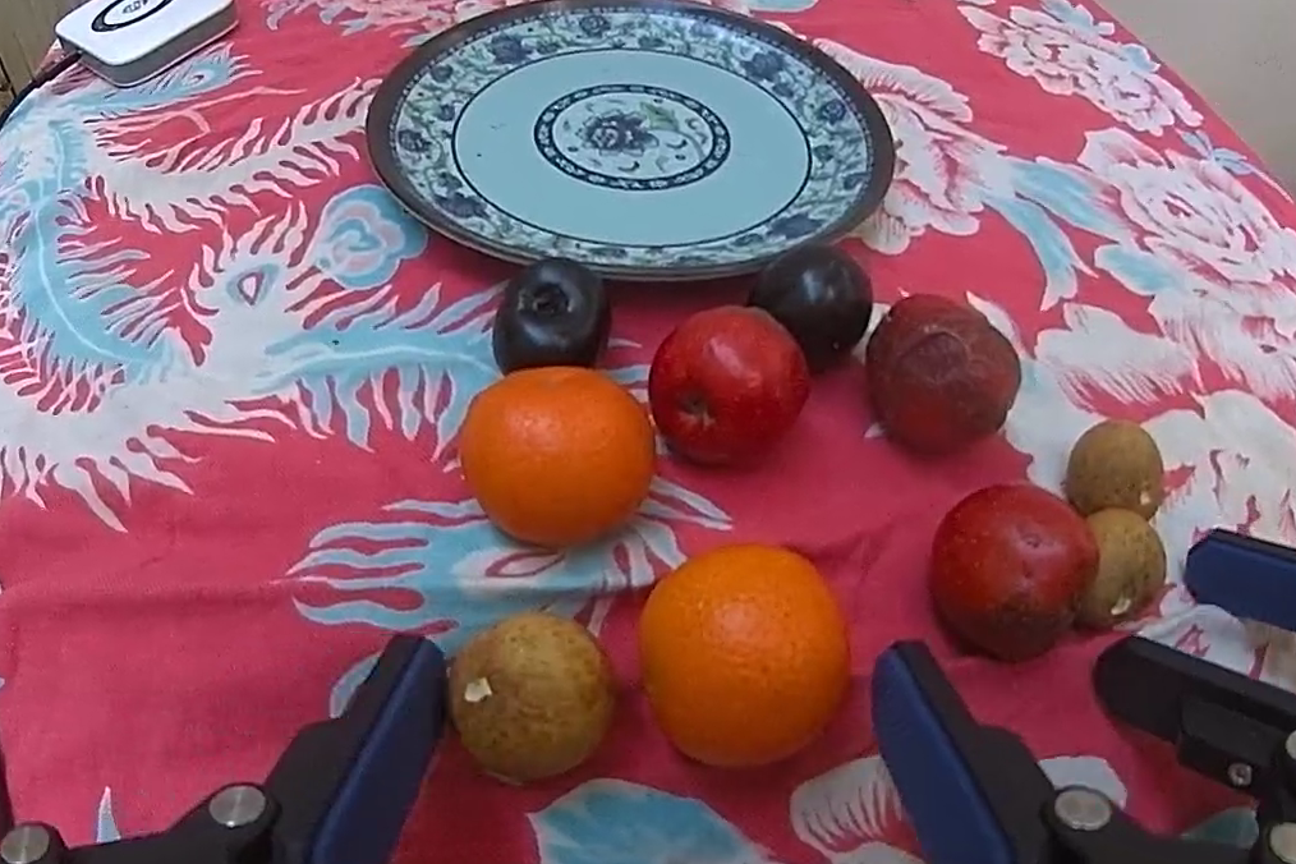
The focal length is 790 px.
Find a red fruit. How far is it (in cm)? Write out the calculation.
Location: (725, 372)
Endpoints: (675, 330), (776, 440)
Size in pixels = sqrt((776 - 675)^2 + (440 - 330)^2) = 149 px
Physical size: about 2.8 cm
Distance from the camera = focal length * physical size / size in pixels = 790 * 2.8 / 149 = 14.8 cm
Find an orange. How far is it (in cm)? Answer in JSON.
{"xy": [739, 637], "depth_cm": 10.9}
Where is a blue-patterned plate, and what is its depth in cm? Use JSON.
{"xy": [625, 136], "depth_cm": 21.4}
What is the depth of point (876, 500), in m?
0.157
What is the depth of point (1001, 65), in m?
0.282
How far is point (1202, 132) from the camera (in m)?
0.286
